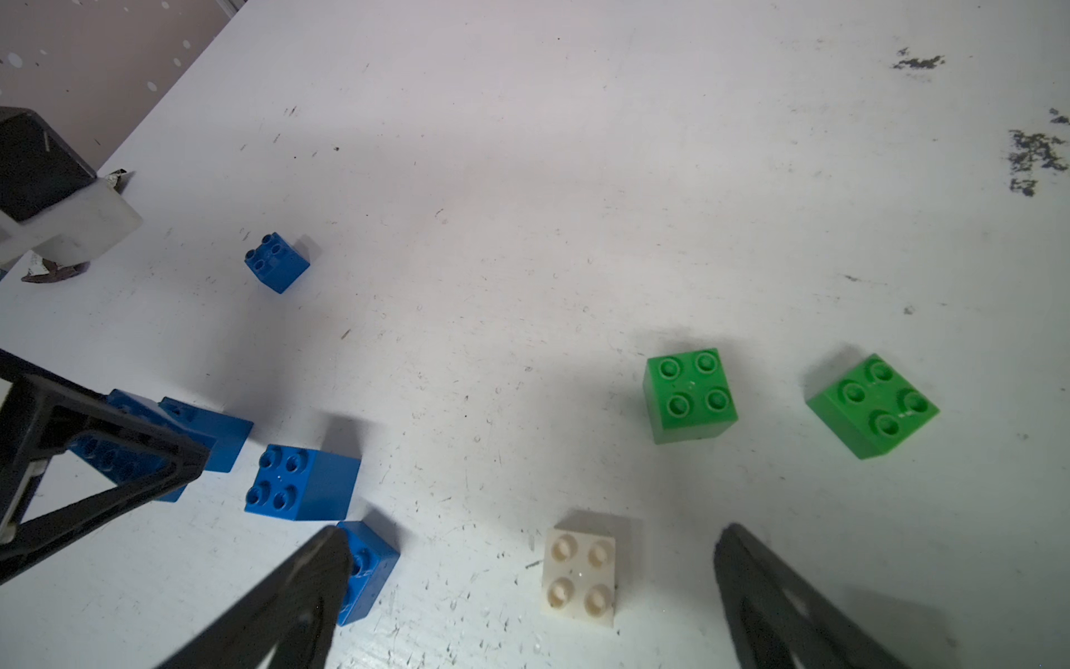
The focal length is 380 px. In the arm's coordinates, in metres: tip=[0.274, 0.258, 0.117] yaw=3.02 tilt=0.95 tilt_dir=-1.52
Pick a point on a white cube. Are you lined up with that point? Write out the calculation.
White cube: pixel (582, 574)
Spot straight below the gripper: (577, 541)
Offset right in the picture: about 0.001 m
Offset up in the picture: about -0.012 m
Picture right, in the arm's axes = (cos(yaw), sin(yaw)) = (cos(3.02), sin(3.02)) = (-0.993, 0.121)
Picture up, in the arm's axes = (-sin(yaw), cos(yaw)) = (-0.121, -0.993)
Move = offset right * picture right + offset up * picture up = 0.001 * (-0.993, 0.121) + (-0.012) * (-0.121, -0.993) = (0.000, 0.012) m
Target = tip + move = (0.274, 0.258) + (0.000, 0.012) = (0.274, 0.270) m
Length of the move = sqrt(0.000^2 + 0.012^2) = 0.012 m
Lined up (within 0.02 m)? 0.012 < 0.02, so yes
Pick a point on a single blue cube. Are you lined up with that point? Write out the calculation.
Single blue cube: pixel (277, 262)
Spot straight below the gripper: (577, 541)
Offset right in the picture: about -0.219 m
Offset up in the picture: about 0.171 m
Picture right, in the arm's axes = (cos(yaw), sin(yaw)) = (cos(3.02), sin(3.02)) = (-0.993, 0.121)
Picture up, in the arm's axes = (-sin(yaw), cos(yaw)) = (-0.121, -0.993)
Move = offset right * picture right + offset up * picture up = -0.219 * (-0.993, 0.121) + 0.171 * (-0.121, -0.993) = (0.197, -0.196) m
Target = tip + move = (0.274, 0.258) + (0.197, -0.196) = (0.471, 0.062) m
Length of the move = sqrt(0.197^2 + (-0.196)^2) = 0.278 m
Lined up (within 0.02 m)? 0.278 >= 0.02, so no
